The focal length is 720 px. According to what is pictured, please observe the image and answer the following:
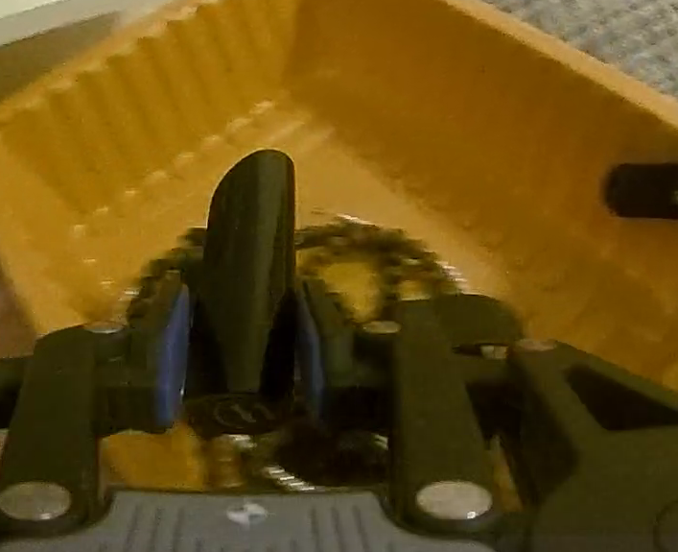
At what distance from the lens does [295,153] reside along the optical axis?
330 mm

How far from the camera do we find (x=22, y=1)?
0.270 m

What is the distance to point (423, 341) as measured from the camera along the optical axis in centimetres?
10.3

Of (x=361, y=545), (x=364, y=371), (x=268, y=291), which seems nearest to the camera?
(x=361, y=545)

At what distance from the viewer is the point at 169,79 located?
310 millimetres

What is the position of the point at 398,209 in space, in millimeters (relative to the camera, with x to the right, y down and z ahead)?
(25, -28, 305)

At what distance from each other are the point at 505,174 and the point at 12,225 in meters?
0.200

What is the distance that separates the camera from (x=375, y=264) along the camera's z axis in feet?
0.932

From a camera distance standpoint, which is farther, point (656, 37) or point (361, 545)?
point (656, 37)

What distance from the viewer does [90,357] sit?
0.094 meters

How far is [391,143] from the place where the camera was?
12.80 inches

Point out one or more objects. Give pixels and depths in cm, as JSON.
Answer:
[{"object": "orange-yellow plastic tray", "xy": [361, 52], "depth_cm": 33.1}]

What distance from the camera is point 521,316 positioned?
270 mm

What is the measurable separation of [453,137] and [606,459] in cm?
25.6

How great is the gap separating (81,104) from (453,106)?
0.163 metres

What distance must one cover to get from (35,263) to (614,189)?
8.05 inches

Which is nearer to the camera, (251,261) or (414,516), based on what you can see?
(414,516)

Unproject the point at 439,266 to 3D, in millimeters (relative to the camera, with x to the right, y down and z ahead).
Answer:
(39, -3, 278)
